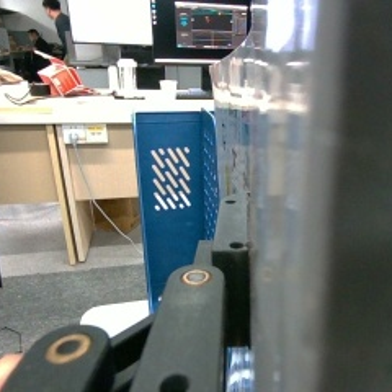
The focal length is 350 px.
What's the camera's distance to the rack located at (175, 203), in m?
Answer:
0.49 m
The surface at (49, 152) — depth, in m?
Answer:
1.55 m
Give me the range from the camera to the surface at (182, 44). Answer in m.
Answer:
1.80 m
Of the surface at (67, 92) and the surface at (40, 351), which sits deeper in the scene?
Answer:
The surface at (67, 92)
Estimate how far the rack located at (175, 203) lies from the surface at (126, 337) in the physical scene. Answer in m.
Answer:
0.41 m
Need the farther of the surface at (126, 337) and the surface at (103, 98) from the camera.
Answer:
The surface at (103, 98)
